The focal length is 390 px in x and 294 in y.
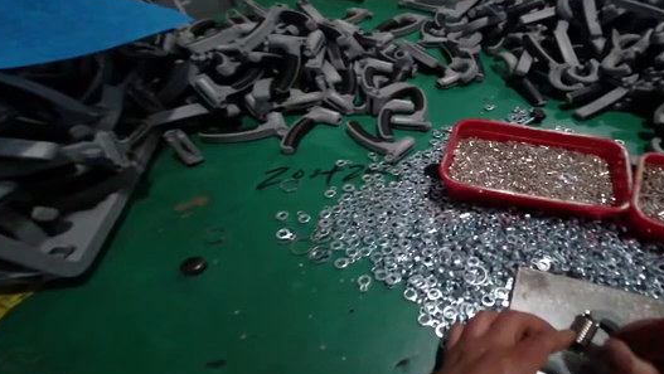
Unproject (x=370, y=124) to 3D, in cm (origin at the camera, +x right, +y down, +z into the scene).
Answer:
(5.2, -11.4, 53.7)

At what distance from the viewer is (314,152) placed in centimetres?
53.4

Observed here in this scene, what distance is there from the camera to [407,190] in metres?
0.460

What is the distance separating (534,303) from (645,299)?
0.107 metres

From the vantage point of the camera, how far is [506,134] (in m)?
0.420

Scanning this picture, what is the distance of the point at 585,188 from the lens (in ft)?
1.233

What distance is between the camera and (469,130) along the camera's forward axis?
433mm

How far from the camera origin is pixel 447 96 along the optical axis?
57.9 centimetres

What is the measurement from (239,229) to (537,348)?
1.056 ft

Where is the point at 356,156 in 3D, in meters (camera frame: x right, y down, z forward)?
(0.032, -0.053, 0.513)

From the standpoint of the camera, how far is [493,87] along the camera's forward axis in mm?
571

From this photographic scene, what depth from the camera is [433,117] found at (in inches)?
21.67

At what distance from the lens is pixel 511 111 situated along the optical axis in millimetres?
521

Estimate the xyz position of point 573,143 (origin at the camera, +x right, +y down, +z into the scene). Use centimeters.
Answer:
(27.3, -6.2, 39.4)
